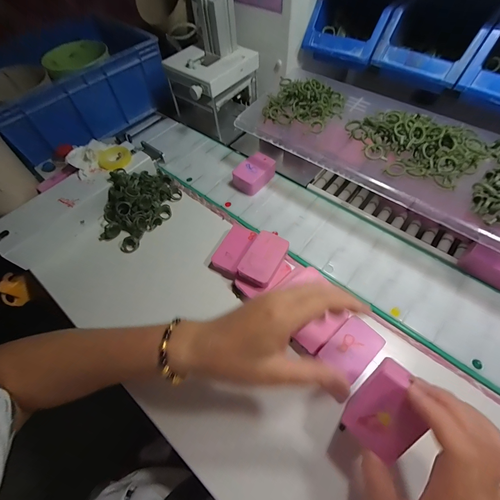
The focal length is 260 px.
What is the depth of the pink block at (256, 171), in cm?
43.7
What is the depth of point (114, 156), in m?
0.431
